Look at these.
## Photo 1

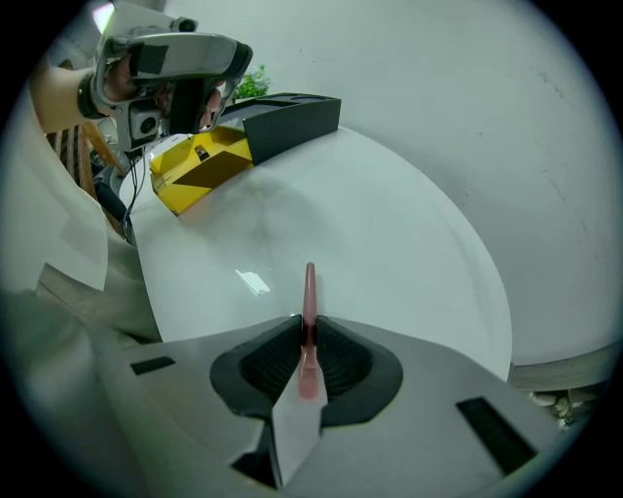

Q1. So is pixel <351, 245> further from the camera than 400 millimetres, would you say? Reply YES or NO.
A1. NO

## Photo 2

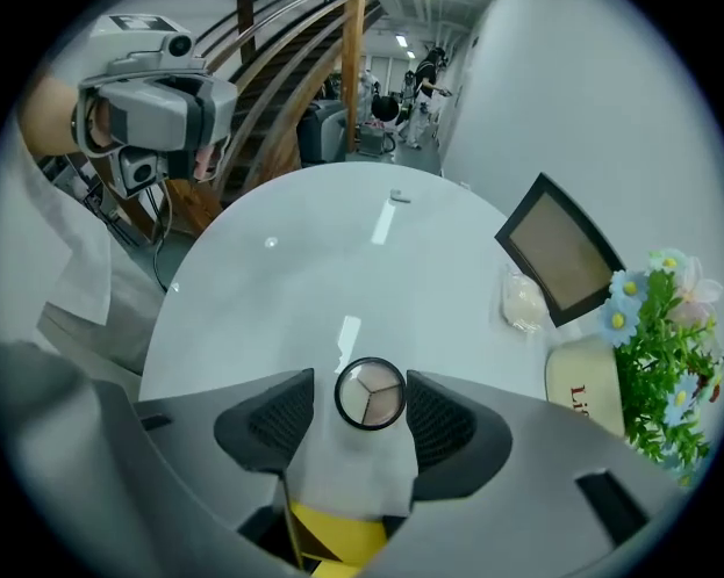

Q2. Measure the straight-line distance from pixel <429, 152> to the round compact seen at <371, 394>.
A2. 3261 millimetres

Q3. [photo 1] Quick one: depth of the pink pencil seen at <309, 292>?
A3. 126 millimetres

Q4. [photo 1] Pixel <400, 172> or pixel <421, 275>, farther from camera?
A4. pixel <400, 172>

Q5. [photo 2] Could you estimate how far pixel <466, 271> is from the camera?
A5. 182 millimetres

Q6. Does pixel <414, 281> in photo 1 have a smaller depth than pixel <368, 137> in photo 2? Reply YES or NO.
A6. YES

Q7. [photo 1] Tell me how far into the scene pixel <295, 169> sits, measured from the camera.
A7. 225 millimetres

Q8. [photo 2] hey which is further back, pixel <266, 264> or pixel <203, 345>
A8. pixel <266, 264>

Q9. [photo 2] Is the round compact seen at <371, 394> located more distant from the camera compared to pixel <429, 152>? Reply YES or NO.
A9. NO

